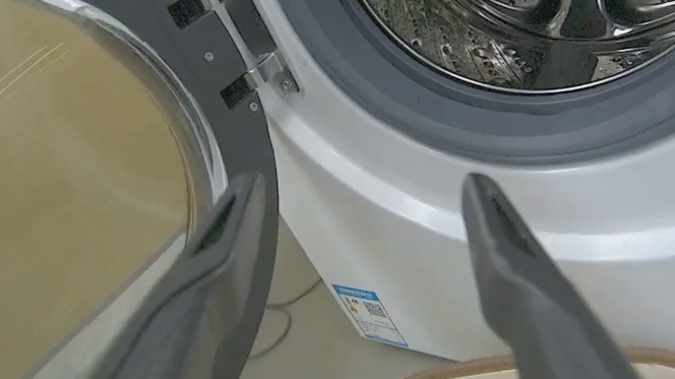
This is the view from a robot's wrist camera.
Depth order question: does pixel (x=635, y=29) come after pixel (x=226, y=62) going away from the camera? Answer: Yes
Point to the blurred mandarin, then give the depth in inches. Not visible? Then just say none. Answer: none
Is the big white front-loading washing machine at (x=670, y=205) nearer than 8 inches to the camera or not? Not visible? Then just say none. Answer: No
